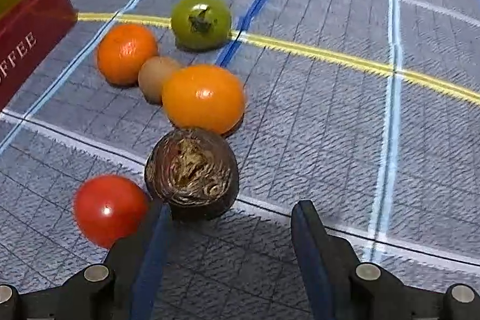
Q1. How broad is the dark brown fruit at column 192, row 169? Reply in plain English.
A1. The dark brown fruit at column 192, row 169 is approximately 3.8 cm in width.

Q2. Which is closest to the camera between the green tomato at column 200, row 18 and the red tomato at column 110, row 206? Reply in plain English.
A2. Between the green tomato at column 200, row 18 and the red tomato at column 110, row 206, the lens is nearest to the red tomato.

